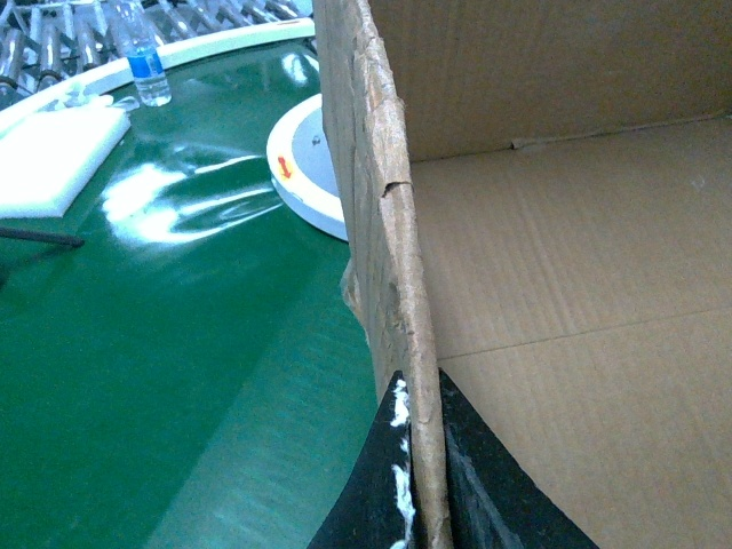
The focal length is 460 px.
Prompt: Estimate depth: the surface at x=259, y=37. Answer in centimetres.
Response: 121.6cm.

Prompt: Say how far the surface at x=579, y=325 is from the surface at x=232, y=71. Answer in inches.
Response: I get 41.9in.

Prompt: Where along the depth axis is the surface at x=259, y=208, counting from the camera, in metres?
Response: It's roughly 0.689m from the lens.

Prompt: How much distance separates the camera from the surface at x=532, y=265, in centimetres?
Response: 30.2cm from the camera.

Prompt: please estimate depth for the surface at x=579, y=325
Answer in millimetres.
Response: Its depth is about 281mm.

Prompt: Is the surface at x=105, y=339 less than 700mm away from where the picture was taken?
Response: Yes.

